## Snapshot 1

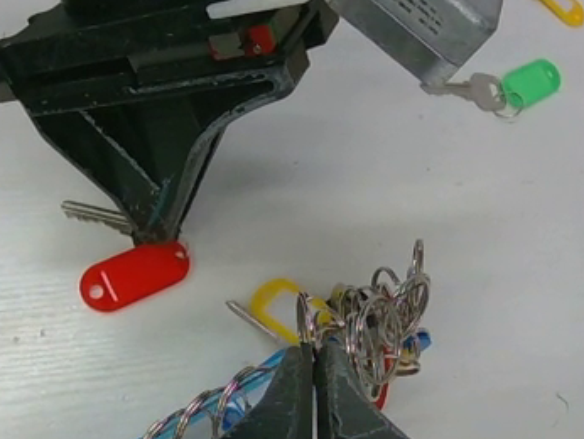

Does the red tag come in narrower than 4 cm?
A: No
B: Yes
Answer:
B
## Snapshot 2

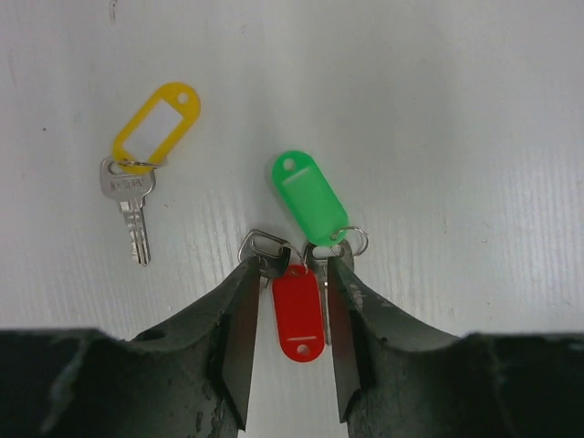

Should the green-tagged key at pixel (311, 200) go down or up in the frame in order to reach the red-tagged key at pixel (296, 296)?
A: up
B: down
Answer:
B
